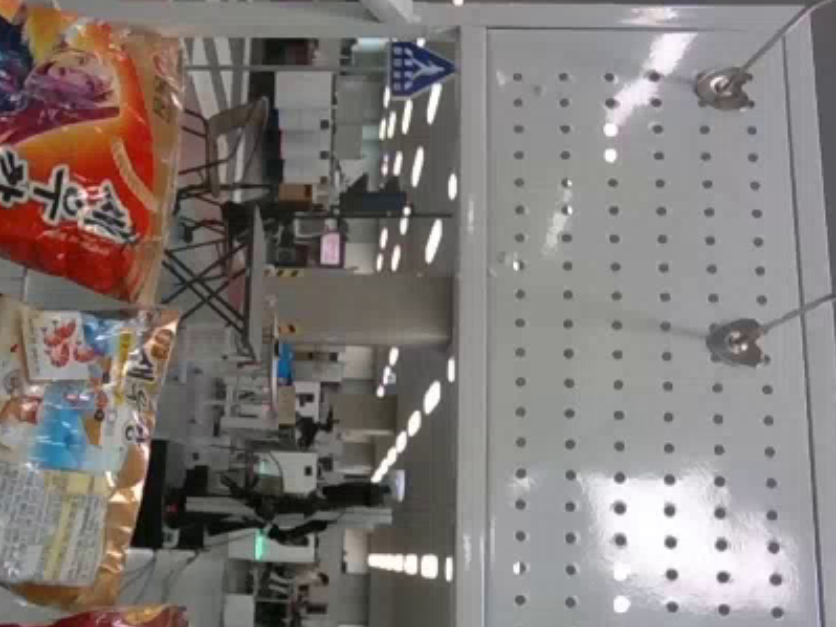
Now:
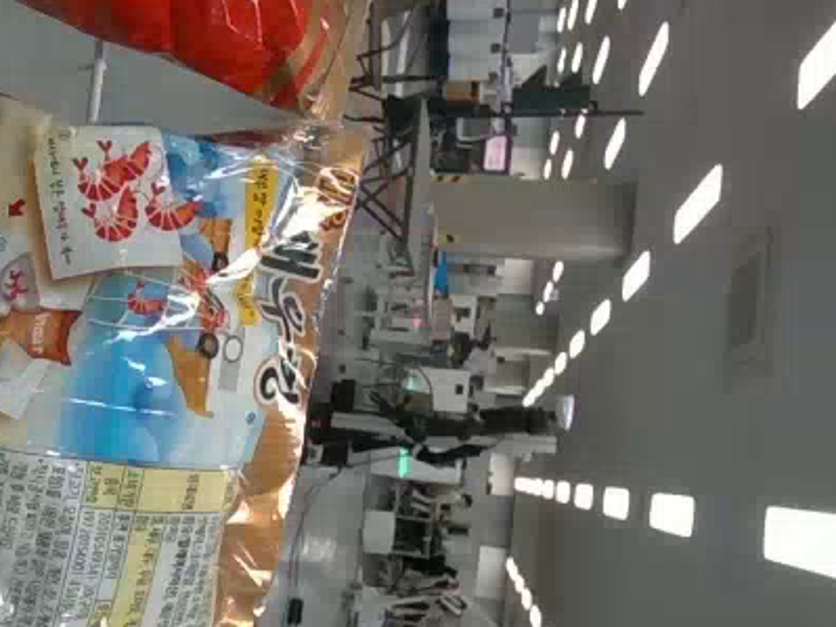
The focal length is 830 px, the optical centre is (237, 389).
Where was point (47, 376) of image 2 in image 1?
[26, 430]
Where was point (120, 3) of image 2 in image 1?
[41, 257]
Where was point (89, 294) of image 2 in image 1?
[46, 390]
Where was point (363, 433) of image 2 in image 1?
[216, 515]
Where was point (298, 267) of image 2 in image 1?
[144, 376]
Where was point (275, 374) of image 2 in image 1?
[132, 428]
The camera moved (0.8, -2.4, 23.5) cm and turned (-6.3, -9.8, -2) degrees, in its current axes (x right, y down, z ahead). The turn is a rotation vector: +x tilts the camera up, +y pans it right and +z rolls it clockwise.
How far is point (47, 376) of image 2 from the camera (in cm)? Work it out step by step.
Match in image 1: (26, 430)
Lens distortion: small
With the camera's turn undone = (26, 430) rotated by (6.3, 9.8, 2) degrees = (172, 334)
Parallax in x = 172 - 47 = 125 px
Pixels from centre = 172 - 237 = -65 px
Depth = (focal length · move right - pixels from centre · move ahead) / parallax = (830 · 0.8 - (-65) · 23.5) / 125 = (664 - (-1527.5)) / 125 = 2191.5 / 125 = 17.5 cm
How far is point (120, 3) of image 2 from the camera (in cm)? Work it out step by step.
Match in image 1: (41, 257)
Lens distortion: small
With the camera's turn undone = (41, 257) rotated by (6.3, 9.8, 2) degrees = (190, 161)
Parallax in y = 161 - 3 = 158 px
Pixels from centre = 161 - 389 = -228 px
Depth = (focal length · move down - pixels from centre · move ahead) / parallax = (830 · (-2.4) - (-228) · 23.5) / 158 = (-1992 - (-5358)) / 158 = 3366 / 158 = 21.3 cm
